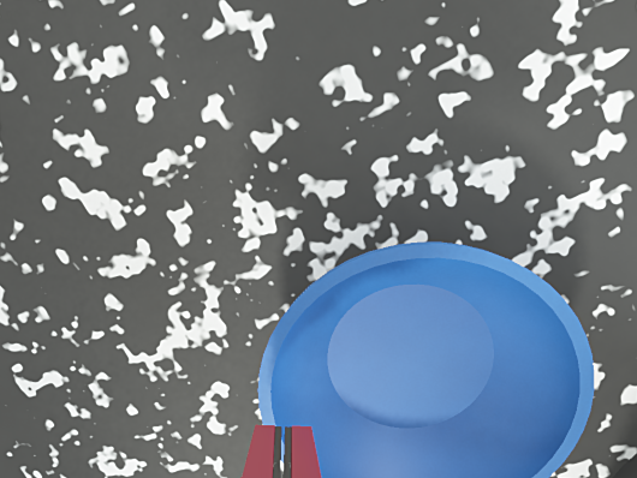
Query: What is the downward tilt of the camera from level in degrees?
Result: 74°
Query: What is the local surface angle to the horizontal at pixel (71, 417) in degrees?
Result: 0°
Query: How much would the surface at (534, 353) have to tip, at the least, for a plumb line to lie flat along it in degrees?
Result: 41°
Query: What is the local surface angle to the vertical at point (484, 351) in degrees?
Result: 90°
